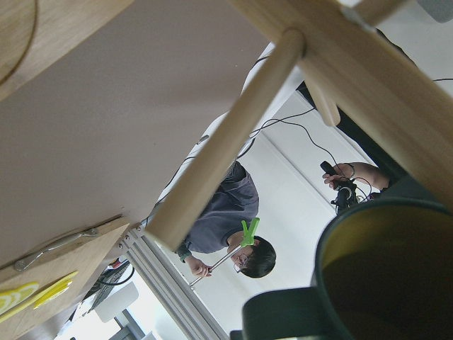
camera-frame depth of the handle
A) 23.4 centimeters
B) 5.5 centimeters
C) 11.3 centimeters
C
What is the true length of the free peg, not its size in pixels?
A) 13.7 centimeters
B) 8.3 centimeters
B
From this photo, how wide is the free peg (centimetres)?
1.0 centimeters
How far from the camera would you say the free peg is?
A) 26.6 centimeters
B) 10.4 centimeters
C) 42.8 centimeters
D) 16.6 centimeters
B
